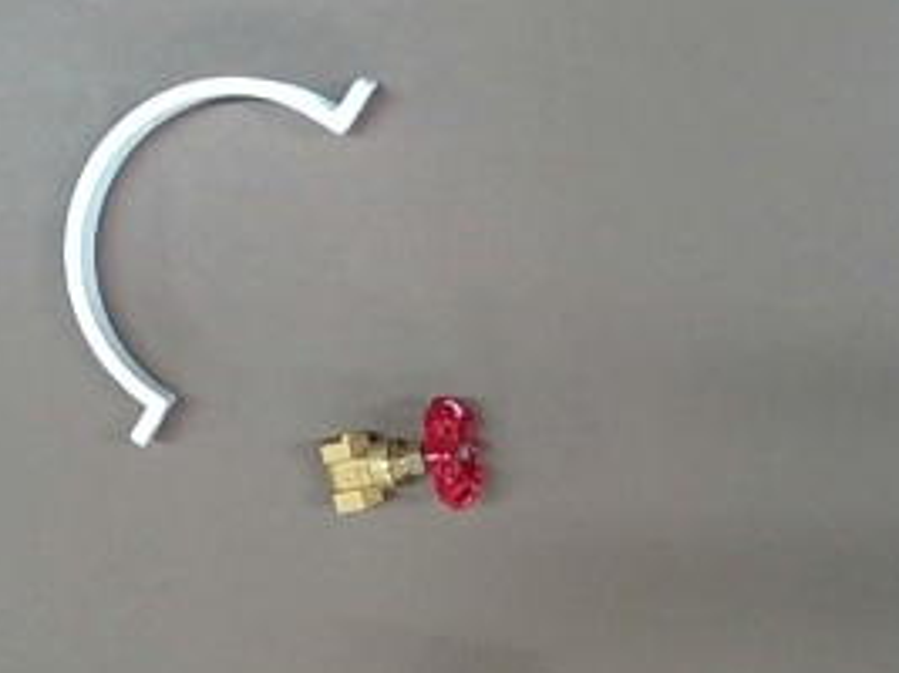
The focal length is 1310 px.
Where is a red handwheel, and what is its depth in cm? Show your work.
Location: (452, 422)
Endpoints: (452, 398), (452, 509)
Apparent span = 509 - 398 = 111 px
True span ≈ 5.0 cm
Depth = focal length * true span / apparent span = 1310 * 5.0 / 111 = 59.0 cm
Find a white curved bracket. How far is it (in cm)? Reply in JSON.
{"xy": [85, 217], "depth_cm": 60.6}
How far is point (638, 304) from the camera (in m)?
0.609
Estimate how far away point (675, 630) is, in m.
0.635
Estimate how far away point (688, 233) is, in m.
0.601
